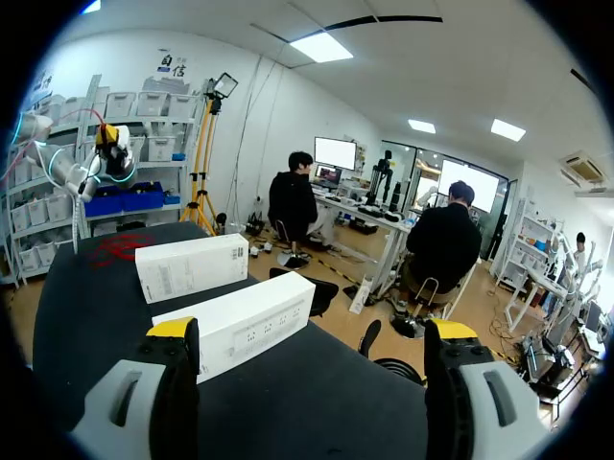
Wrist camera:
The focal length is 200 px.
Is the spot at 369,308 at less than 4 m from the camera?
Yes
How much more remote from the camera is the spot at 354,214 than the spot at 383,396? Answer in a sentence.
Depth-wise, the spot at 354,214 exceeds the spot at 383,396 by 1.62 m.
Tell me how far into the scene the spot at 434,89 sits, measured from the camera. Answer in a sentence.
The spot at 434,89 lies at roughly 1.90 m from the camera.
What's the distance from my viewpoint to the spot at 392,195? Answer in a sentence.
The estimated depth of the spot at 392,195 from the camera is 4.74 m.
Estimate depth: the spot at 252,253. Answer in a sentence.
From the viewpoint of this photo, the spot at 252,253 is 2.11 m away.
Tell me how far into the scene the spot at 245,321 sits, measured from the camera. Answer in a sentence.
The image puts the spot at 245,321 at a depth of 0.25 m.
